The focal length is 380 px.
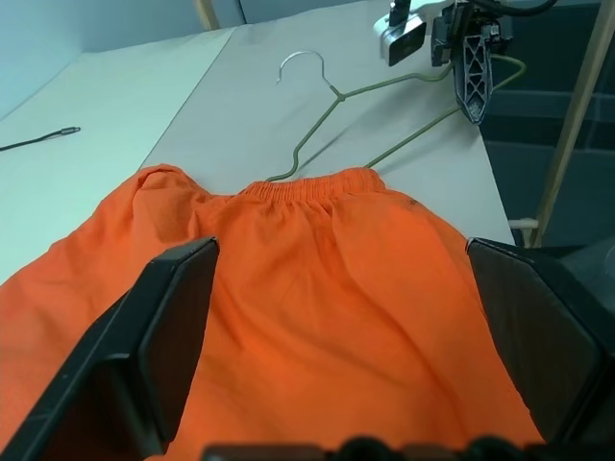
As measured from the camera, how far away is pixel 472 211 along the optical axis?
0.965 ft

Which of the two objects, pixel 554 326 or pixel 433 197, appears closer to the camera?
pixel 554 326

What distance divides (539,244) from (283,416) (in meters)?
1.165

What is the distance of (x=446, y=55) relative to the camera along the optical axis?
35.8 centimetres

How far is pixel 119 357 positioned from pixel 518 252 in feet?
0.272

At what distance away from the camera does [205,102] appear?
55.0cm

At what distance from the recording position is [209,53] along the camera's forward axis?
68.4cm

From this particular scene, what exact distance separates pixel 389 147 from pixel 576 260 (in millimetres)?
241

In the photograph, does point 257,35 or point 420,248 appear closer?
point 420,248

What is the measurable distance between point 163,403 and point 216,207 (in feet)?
0.828

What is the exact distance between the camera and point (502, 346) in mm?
89

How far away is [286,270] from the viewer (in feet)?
0.906

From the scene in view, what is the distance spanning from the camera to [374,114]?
416mm

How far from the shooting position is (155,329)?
0.065 metres

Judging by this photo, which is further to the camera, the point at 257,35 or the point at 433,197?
the point at 257,35

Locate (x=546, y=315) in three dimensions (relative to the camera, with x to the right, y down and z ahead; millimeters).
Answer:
(46, 16, 72)

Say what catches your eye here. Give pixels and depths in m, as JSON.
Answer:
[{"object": "elastic waistband", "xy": [317, 184], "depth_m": 0.326}]

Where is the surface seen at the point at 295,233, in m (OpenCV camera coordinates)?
(-0.008, 0.002, 0.298)
